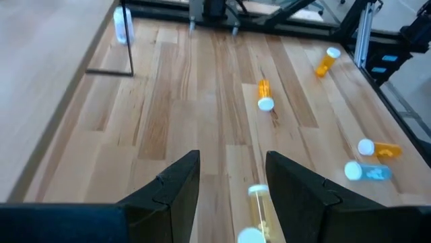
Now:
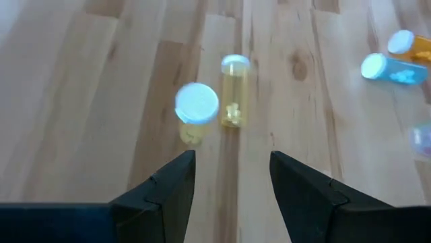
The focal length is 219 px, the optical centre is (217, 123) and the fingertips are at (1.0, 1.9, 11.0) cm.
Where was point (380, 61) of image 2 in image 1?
[356, 167]
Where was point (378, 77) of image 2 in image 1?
[359, 178]
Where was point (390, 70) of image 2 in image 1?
[366, 171]
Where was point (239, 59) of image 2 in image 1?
[261, 188]
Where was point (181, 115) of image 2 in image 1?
out of view
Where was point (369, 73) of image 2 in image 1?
[352, 176]
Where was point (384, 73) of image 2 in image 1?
[362, 175]
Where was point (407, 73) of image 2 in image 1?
[377, 172]
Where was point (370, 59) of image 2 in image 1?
[349, 166]
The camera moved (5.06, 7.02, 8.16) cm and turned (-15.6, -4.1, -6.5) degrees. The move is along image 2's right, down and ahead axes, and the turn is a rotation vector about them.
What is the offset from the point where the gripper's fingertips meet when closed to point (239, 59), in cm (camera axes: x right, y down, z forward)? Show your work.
In image 1: (261, 188)
Lens distortion: small
Without the rotation = (261, 188) rotated by (15.6, 4.1, 6.5) degrees = (271, 132)
Parallax in y = 132 - 59 = 73 px
Pixels from centre = 132 - 123 = 9 px
Depth = (focal length × move down - pixels from centre × move ahead) / parallax = (219 × 7.02 - 9 × 8.16) / 73 = (1537.38 - 73.44) / 73 = 1463.94 / 73 = 20.1 cm
Right of the camera = (x - centre x) × depth / focal length = (239 - 217) × 20.1 / 219 = 2.0 cm
Down from the camera = (y - centre y) × depth / focal length = (59 - 123) × 20.1 / 219 = -5.9 cm
Offset = (right, down, depth) - fingertips = (2.0, -5.9, 20.1) - (1.0, 1.9, 11.0) = (1.0, -7.8, 9.1) cm
Between the fingers? no
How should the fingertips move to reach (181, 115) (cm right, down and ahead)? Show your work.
In image 1: out of view, so can't triangulate
Depth ≈ 13.3 cm
Right of the camera = (x - centre x) × depth / focal length = (181 - 217) × 13.3 / 219 = -2.2 cm
Down from the camera = (y - centre y) × depth / focal length = (115 - 123) × 13.3 / 219 = -0.5 cm
Offset = (right, down, depth) - fingertips = (-2.2, -0.5, 13.3) - (1.0, 1.9, 11.0) = (-3.2, -2.4, 2.3) cm
Between the fingers? no
